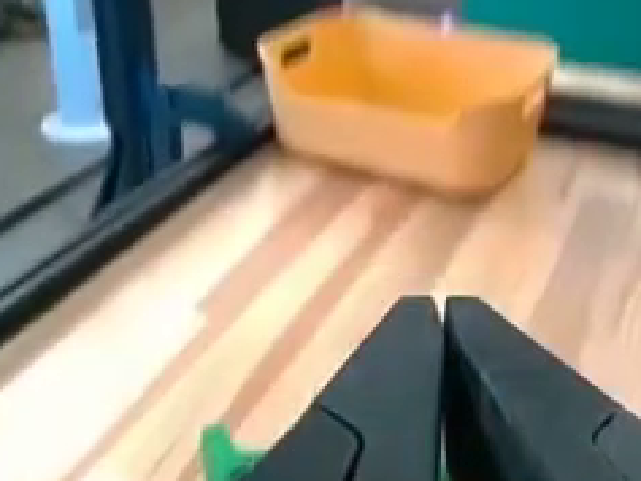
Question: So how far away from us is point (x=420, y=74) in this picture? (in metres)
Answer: 0.712 metres

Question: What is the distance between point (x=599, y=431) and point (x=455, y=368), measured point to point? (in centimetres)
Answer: 2.0 centimetres

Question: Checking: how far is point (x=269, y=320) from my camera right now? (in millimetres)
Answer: 480 millimetres

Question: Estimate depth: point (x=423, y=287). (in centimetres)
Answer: 50.5 centimetres

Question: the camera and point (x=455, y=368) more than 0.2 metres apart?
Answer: No

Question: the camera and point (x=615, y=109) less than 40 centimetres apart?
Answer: No

